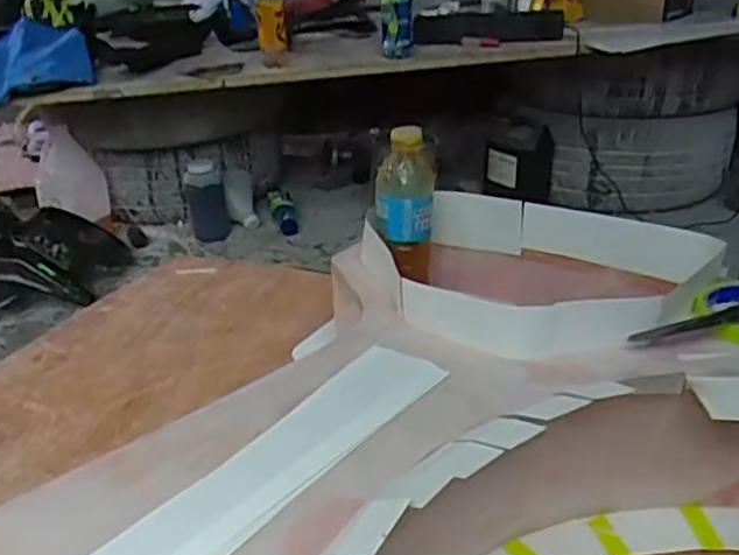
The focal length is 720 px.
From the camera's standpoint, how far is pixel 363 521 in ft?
1.397

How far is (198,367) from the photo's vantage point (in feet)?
2.786

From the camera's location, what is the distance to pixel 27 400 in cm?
78.5

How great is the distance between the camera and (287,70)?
1.483 m

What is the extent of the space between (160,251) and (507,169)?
2.898 ft

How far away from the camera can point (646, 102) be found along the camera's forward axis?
5.861 feet

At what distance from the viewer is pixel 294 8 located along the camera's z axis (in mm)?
2229

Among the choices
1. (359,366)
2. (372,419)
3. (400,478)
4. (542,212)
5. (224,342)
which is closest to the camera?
(400,478)

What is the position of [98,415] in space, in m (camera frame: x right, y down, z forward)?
(-0.293, 0.150, 0.758)

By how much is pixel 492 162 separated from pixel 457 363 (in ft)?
4.220

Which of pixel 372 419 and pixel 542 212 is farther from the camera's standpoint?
pixel 542 212

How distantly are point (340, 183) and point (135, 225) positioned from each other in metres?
0.595

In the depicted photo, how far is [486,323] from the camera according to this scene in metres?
0.618

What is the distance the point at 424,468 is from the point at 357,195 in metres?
1.581

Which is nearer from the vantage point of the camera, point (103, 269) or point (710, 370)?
point (710, 370)

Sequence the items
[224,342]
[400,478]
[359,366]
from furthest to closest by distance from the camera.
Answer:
1. [224,342]
2. [359,366]
3. [400,478]

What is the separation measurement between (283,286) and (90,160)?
94.3 cm

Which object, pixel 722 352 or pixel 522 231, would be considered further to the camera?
pixel 522 231

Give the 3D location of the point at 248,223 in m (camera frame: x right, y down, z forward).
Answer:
(-0.306, -0.137, 1.802)

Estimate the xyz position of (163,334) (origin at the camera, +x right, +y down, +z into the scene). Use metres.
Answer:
(-0.266, 0.073, 0.912)

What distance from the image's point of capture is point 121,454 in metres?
0.501

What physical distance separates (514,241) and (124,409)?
468 millimetres

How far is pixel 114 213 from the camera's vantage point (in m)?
1.835
